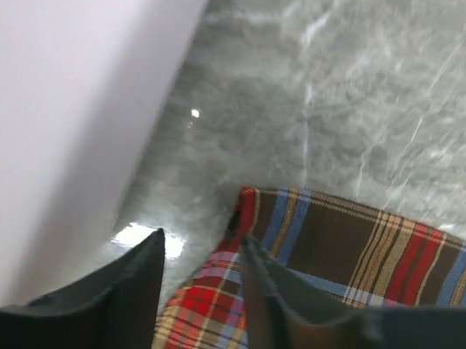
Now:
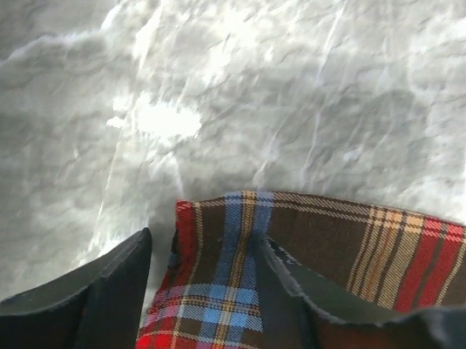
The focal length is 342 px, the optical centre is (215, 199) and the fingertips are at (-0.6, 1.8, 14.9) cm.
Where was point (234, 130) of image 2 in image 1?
[358, 116]
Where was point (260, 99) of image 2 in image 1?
[382, 97]
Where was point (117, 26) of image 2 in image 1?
[293, 17]
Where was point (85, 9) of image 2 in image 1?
out of view
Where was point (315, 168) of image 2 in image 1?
[408, 158]
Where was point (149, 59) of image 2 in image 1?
[310, 48]
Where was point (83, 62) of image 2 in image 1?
[259, 37]
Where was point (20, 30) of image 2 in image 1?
[219, 3]
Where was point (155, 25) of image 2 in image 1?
[322, 24]
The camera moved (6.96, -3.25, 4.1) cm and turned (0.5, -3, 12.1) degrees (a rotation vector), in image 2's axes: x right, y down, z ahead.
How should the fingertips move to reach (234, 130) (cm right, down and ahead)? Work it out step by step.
Same point in image 1: (358, 116)
Lens distortion: small
Without the rotation = (358, 116) rotated by (-0.5, 3, -12.1) degrees = (358, 87)
Disparity in x = 358 − 234 = 124 px
Pixels from centre = 358 − 215 = 143 px
Depth = (focal length × move right − pixels from centre × move ahead) ÷ disparity = (342 × 6.96 − 143 × 4.1) ÷ 124 = (2380.32 − 586.3) ÷ 124 = 1794.02 ÷ 124 = 14.5 cm
Right of the camera = (x − centre x) × depth ÷ focal length = (234 − 215) × 14.5 ÷ 342 = 0.8 cm
Down from the camera = (y − centre y) × depth ÷ focal length = (130 − 199) × 14.5 ÷ 342 = -2.9 cm
From the fingertips = (right, down, depth) − fingertips = (0.8, -2.9, 14.5) − (-0.6, 1.8, 14.9) = (1.4, -4.7, -0.4) cm
Would closing now pinch that exact spot? no
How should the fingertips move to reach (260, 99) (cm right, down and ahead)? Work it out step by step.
Same point in image 1: (382, 97)
Lens distortion: small
Without the rotation = (382, 97) rotated by (-0.5, 3, -12.1) degrees = (378, 62)
Disparity in x = 378 − 260 = 118 px
Pixels from centre = 378 − 215 = 163 px
Depth = (focal length × move right − pixels from centre × move ahead) ÷ disparity = (342 × 6.96 − 163 × 4.1) ÷ 118 = (2380.32 − 668.3) ÷ 118 = 1712.02 ÷ 118 = 14.5 cm
Right of the camera = (x − centre x) × depth ÷ focal length = (260 − 215) × 14.5 ÷ 342 = 1.9 cm
Down from the camera = (y − centre y) × depth ÷ focal length = (99 − 199) × 14.5 ÷ 342 = -4.2 cm
From the fingertips = (right, down, depth) − fingertips = (1.9, -4.2, 14.5) − (-0.6, 1.8, 14.9) = (2.5, -6.0, -0.4) cm
Would closing now pinch that exact spot? no
